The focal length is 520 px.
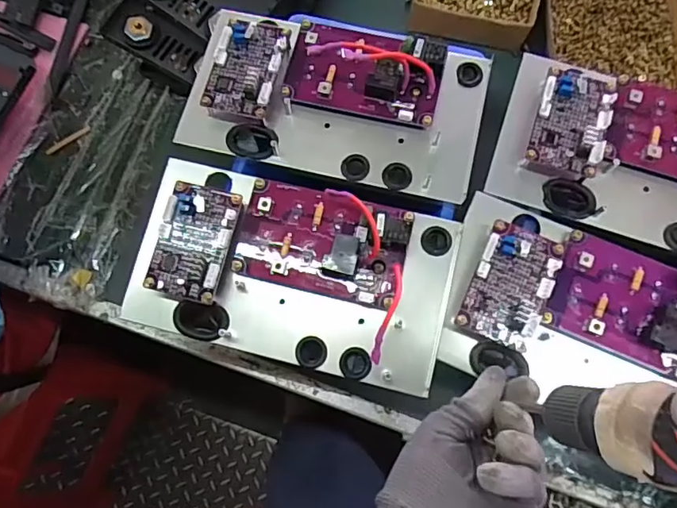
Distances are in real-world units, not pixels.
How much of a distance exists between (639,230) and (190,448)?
1126 mm

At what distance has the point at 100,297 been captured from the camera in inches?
21.12

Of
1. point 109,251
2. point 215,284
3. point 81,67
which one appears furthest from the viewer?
point 81,67

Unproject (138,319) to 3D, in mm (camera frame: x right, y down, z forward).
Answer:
(-173, 57, 449)

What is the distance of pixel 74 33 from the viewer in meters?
0.619

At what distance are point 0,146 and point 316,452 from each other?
0.844 metres

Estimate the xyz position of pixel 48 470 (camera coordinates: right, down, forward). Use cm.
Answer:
(-71.2, 53.1, 127.6)

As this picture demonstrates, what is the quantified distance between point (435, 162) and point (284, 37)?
0.574ft

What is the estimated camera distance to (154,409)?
1.223 metres

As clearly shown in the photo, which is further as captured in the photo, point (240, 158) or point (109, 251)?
point (109, 251)

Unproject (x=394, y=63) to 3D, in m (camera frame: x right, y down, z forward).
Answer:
(0.049, -0.166, 0.454)

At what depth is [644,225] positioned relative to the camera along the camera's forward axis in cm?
44.9

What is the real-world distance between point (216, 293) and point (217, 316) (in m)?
0.022

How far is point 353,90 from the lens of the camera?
472mm

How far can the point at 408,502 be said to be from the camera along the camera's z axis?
0.289 m

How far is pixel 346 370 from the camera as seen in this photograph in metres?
0.424

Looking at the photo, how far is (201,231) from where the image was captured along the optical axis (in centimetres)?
42.3

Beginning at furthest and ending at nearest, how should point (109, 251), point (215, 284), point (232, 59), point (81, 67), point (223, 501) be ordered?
point (223, 501) > point (81, 67) > point (109, 251) > point (232, 59) > point (215, 284)

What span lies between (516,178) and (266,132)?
22.7 centimetres

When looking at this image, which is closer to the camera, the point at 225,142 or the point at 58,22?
the point at 225,142

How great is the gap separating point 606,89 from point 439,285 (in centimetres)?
22.8

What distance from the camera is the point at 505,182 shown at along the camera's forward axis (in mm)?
462

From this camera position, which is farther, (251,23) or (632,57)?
(632,57)
